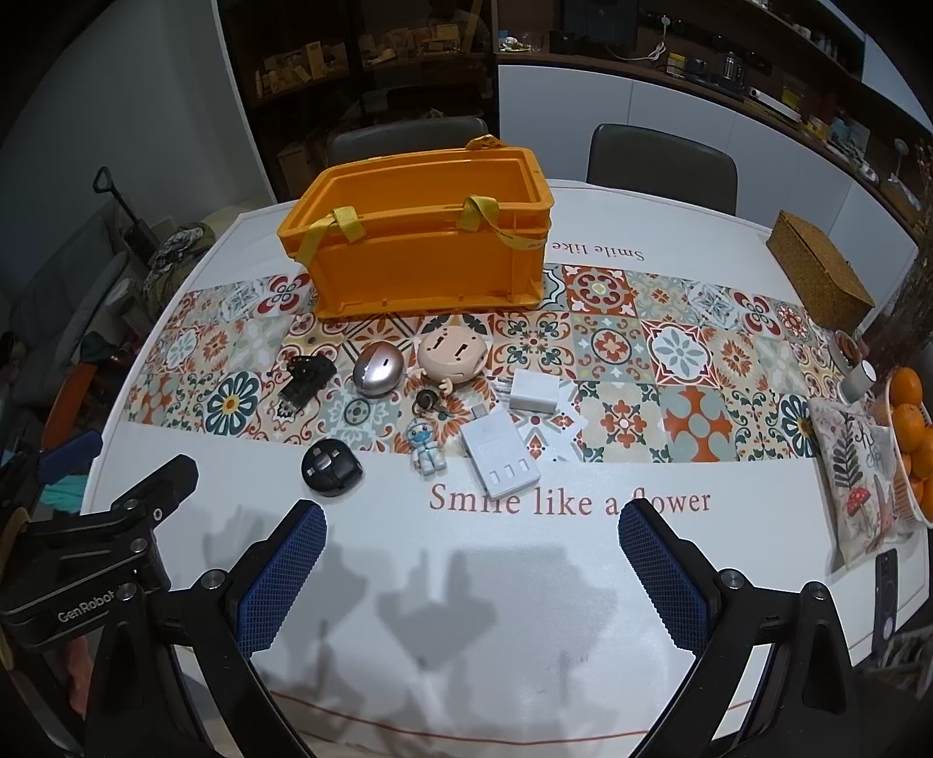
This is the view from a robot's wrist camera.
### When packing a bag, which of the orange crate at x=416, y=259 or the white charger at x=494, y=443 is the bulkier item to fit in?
the orange crate

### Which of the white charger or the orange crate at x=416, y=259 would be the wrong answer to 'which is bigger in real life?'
the white charger

